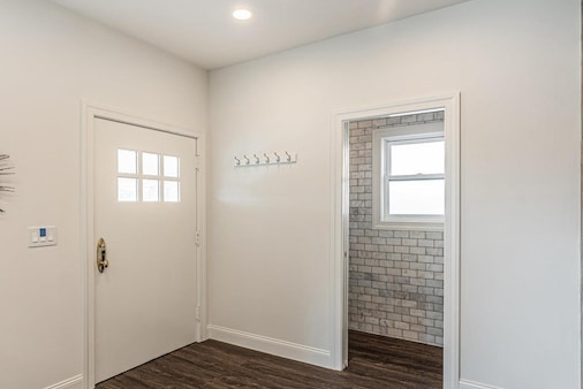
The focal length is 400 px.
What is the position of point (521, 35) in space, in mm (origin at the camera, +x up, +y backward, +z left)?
(1045, -2713, -1506)

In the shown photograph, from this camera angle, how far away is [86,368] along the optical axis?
2.89 metres

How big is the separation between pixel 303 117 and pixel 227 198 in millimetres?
1132

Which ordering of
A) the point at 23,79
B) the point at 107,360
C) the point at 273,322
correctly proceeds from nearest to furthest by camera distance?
1. the point at 23,79
2. the point at 107,360
3. the point at 273,322

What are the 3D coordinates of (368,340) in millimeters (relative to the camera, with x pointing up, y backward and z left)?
(-1548, -4175, -809)

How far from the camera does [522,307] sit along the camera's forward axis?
8.69 ft

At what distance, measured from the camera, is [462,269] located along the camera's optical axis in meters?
2.84

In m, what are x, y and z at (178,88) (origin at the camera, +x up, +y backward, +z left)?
(1.02, -3.80, 1.09)

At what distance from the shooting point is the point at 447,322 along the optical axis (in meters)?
2.89

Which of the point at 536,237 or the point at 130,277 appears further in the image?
the point at 130,277

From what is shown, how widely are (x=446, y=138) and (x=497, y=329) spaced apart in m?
1.37

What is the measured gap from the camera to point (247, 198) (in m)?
3.89

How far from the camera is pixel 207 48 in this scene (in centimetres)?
362

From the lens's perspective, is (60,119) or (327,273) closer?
(60,119)

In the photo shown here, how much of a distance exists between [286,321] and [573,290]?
7.21 feet

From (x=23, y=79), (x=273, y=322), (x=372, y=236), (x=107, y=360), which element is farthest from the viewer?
(x=372, y=236)

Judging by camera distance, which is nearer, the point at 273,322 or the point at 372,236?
the point at 273,322

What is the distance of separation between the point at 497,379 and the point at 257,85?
311 cm

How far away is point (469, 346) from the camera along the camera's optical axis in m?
2.81

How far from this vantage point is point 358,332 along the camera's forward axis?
176 inches

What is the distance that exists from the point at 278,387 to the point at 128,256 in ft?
5.32

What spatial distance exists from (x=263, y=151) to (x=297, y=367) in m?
1.99

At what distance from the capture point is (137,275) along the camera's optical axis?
334cm
